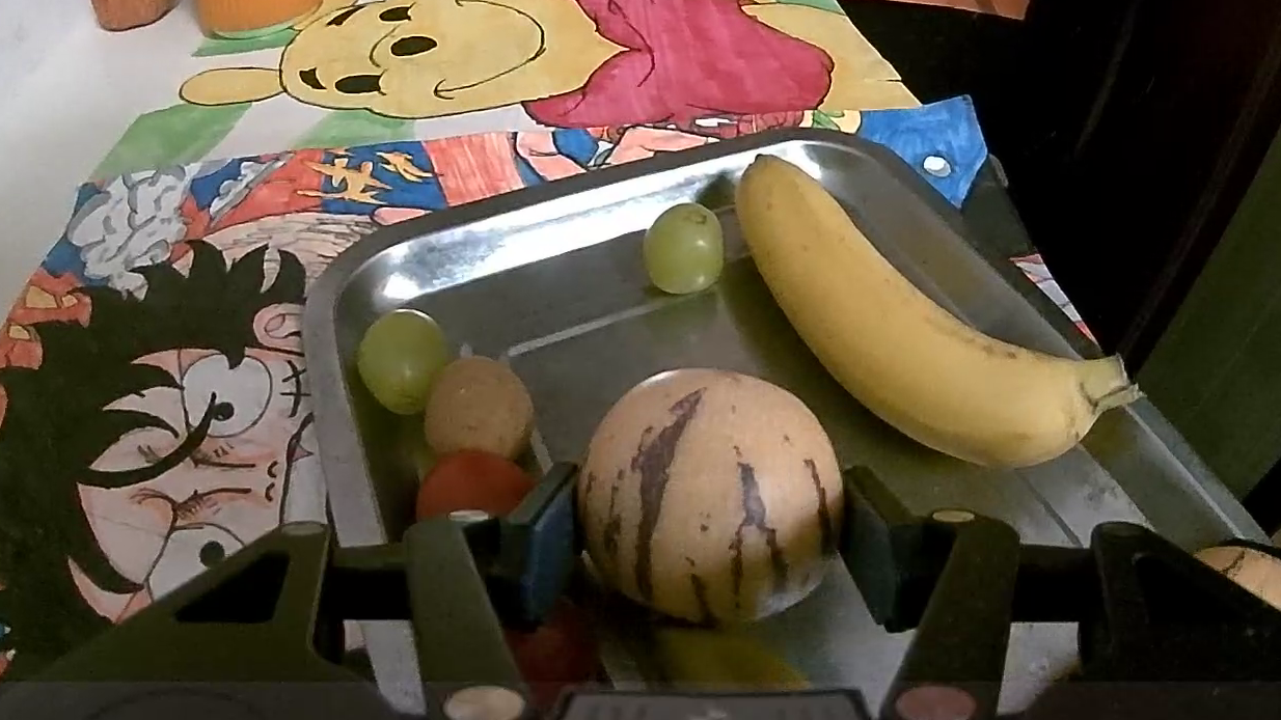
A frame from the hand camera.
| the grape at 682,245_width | 2.3 centimetres. |
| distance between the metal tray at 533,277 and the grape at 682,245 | 4.8 centimetres. |
